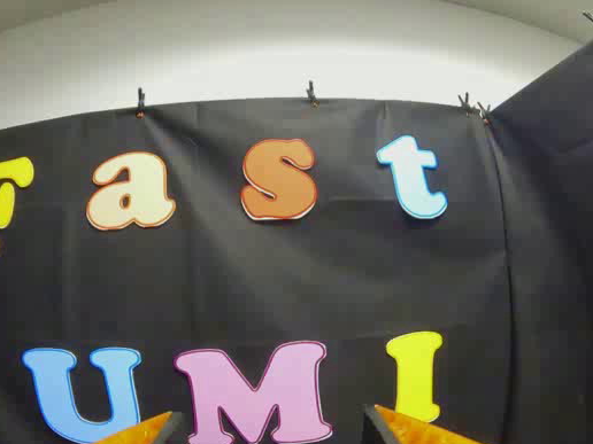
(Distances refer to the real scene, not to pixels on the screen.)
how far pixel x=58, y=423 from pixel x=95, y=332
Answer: 12 in
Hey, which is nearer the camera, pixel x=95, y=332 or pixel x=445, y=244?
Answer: Pixel x=95, y=332
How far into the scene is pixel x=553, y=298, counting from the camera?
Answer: 31 in
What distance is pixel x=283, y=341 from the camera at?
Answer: 30 in
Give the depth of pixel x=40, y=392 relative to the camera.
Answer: 25 in
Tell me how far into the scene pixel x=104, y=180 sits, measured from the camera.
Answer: 33 in
